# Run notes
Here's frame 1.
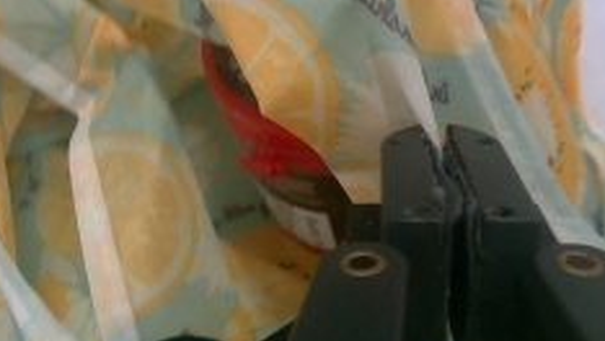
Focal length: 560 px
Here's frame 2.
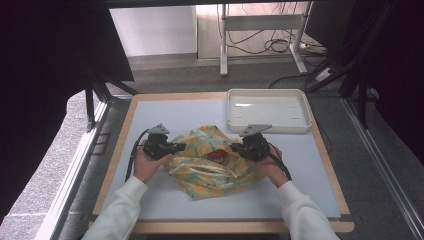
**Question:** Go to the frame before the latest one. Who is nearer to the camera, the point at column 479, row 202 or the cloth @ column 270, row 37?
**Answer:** point at column 479, row 202

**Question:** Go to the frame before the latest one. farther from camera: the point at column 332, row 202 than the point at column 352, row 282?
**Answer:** yes

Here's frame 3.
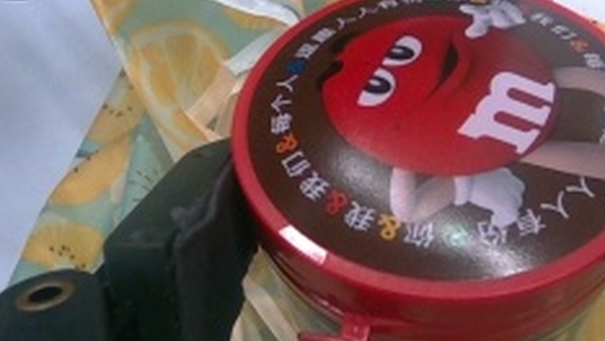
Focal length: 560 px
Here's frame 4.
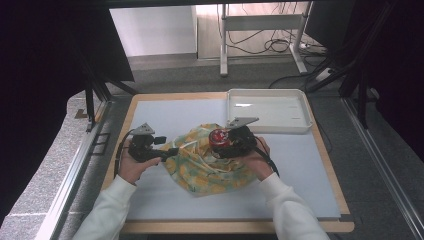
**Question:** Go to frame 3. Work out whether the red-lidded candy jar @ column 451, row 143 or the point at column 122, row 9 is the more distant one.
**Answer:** point at column 122, row 9

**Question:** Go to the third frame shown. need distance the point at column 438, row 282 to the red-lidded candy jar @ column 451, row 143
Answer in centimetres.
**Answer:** 2.1

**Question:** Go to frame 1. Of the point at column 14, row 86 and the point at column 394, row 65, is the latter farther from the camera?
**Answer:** no

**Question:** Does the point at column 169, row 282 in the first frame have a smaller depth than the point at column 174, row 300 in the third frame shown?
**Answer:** no

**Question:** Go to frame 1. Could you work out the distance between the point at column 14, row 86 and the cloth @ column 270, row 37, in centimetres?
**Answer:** 10.3

